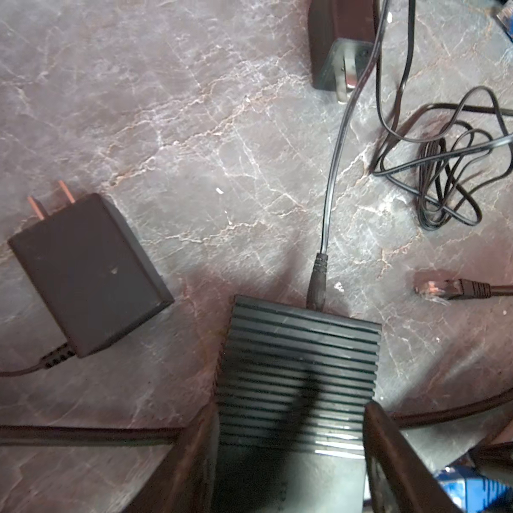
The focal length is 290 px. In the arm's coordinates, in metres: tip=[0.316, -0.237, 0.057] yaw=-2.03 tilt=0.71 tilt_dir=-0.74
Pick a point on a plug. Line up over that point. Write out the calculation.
Plug: pixel (340, 20)
Going straight down, the gripper lands at: (276, 406)
Gap right in the image ≈ 0.032 m
Gap up in the image ≈ 0.168 m
Image right, in the arm's axes = (cos(yaw), sin(yaw)) = (cos(-2.03), sin(-2.03)) = (-0.443, -0.896)
Image up, in the arm's axes = (-sin(yaw), cos(yaw)) = (0.896, -0.443)
Move = gap right × image right + gap up × image up = 0.032 × (-0.443, -0.896) + 0.168 × (0.896, -0.443) = (0.136, -0.103) m
Target = tip + move = (0.316, -0.237) + (0.136, -0.103) = (0.452, -0.340) m
Distance to move = √(0.136² + (-0.103)²) = 0.171 m
Already lined up (within 0.02 m)? 0.171 ≥ 0.02, so no
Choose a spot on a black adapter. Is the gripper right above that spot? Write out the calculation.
Black adapter: pixel (101, 287)
Going straight down, the gripper lands at: (276, 406)
Gap right in the image ≈ -0.066 m
Gap up in the image ≈ 0.042 m
Image right, in the arm's axes = (cos(yaw), sin(yaw)) = (cos(-2.03), sin(-2.03)) = (-0.443, -0.896)
Image up, in the arm's axes = (-sin(yaw), cos(yaw)) = (0.896, -0.443)
Move = gap right × image right + gap up × image up = -0.066 × (-0.443, -0.896) + 0.042 × (0.896, -0.443) = (0.067, 0.041) m
Target = tip + move = (0.316, -0.237) + (0.067, 0.041) = (0.383, -0.196) m
Distance to move = √(0.067² + 0.041²) = 0.079 m
Lined up (within 0.02 m)? 0.079 ≥ 0.02, so no
